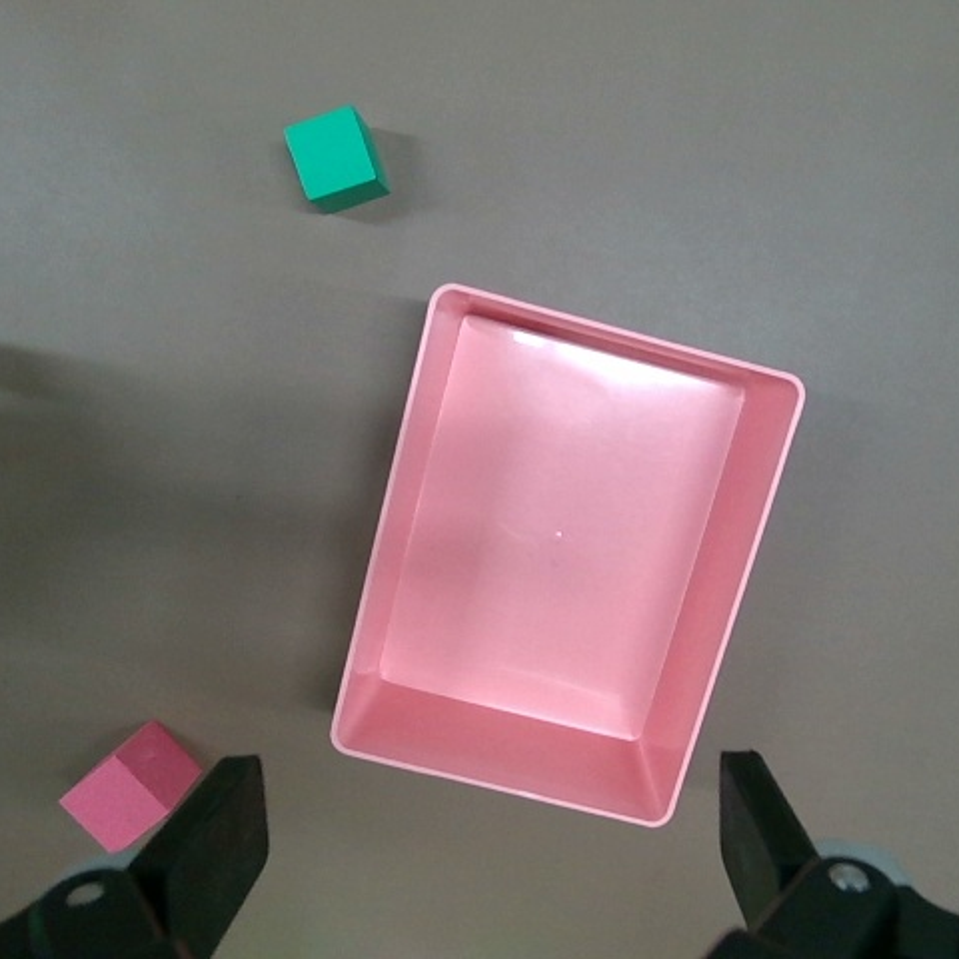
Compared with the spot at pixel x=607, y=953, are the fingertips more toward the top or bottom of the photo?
top
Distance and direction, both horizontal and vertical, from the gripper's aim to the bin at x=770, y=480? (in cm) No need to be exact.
16 centimeters to the right / 2 centimeters up
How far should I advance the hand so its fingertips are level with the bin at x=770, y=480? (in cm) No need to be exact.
33 centimeters
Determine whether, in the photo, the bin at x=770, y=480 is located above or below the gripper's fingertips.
above
